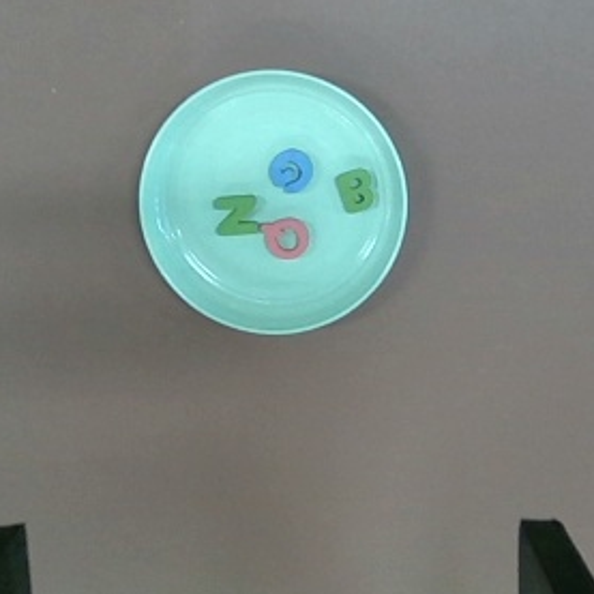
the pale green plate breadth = 19.8 centimetres.
